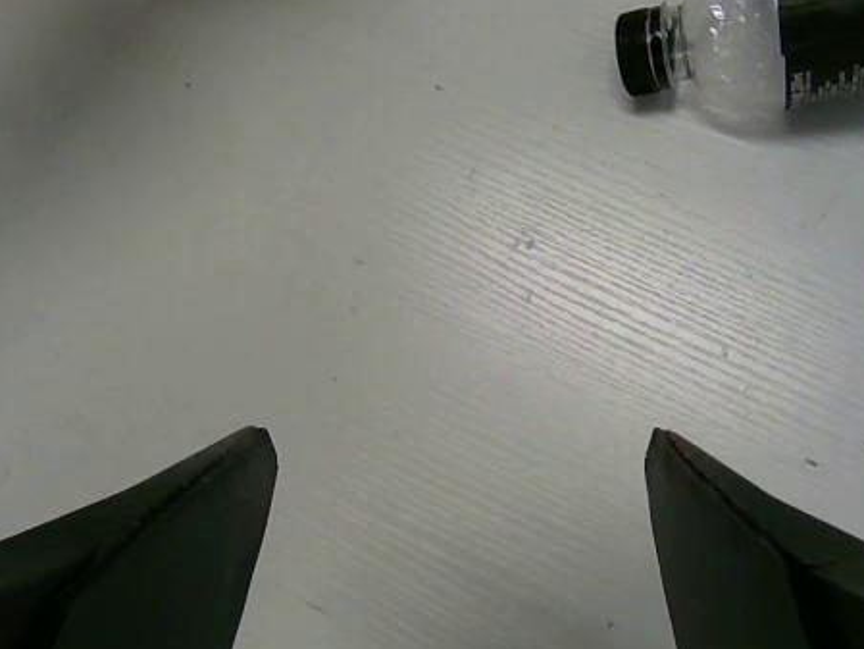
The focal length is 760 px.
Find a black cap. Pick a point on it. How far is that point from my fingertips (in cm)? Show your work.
Where the fingertips would meet: at (459, 448), depth ≈ 14.9 cm
Black cap: at (637, 29), depth ≈ 28.8 cm
Ahead = object depth − fingertip depth = 28.8 − 14.9 = 13.9 cm
Right of the fingertips ≈ 6.3 cm
Down from the fingertips ≈ -14.5 cm
Straight-line distance = √(ahead² + right² + down²) = √(13.9² + 6.3² + (-14.5)²) = 21.1 cm
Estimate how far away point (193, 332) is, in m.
0.347
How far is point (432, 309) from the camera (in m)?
0.323
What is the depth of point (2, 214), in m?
0.378
